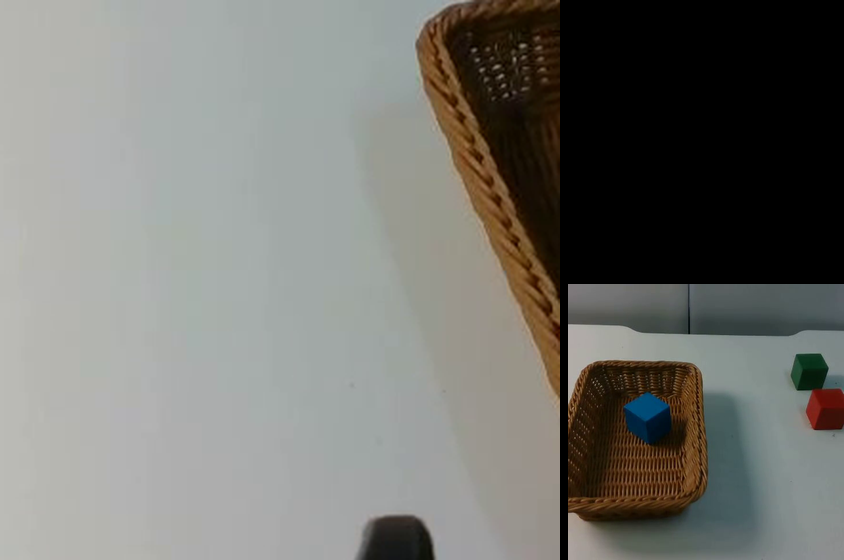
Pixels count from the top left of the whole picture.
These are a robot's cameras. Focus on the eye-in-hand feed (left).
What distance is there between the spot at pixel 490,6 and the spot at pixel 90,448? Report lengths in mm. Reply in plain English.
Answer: They're about 279 mm apart.
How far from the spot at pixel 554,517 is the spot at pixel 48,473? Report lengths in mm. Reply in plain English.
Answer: approx 204 mm
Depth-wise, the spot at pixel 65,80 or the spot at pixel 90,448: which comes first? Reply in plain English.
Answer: That would be the spot at pixel 90,448.
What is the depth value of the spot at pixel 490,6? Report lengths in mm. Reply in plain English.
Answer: About 562 mm.
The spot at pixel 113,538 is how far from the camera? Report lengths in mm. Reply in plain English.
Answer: Estimated at 464 mm.
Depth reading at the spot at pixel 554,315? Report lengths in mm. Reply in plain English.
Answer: 431 mm, roughly.
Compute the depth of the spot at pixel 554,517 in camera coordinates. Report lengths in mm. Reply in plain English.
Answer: 447 mm, roughly.
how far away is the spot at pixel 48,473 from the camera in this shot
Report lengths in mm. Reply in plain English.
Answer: About 488 mm.
